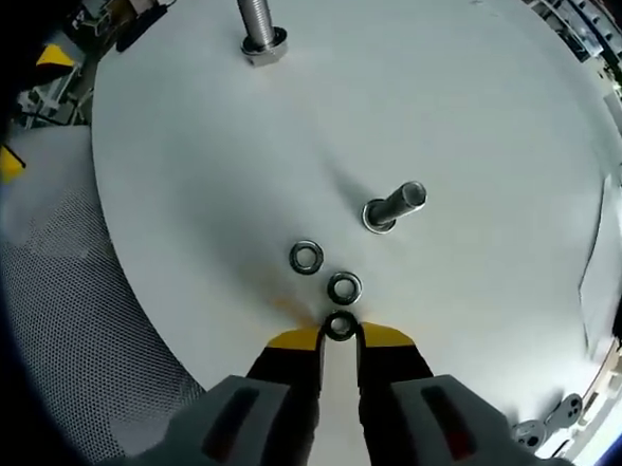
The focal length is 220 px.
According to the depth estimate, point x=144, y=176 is 5 inches from the camera.
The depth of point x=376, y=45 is 5 inches.
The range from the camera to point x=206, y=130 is 5 inches.
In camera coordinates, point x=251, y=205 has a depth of 5 inches.
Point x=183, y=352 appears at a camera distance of 5 inches.
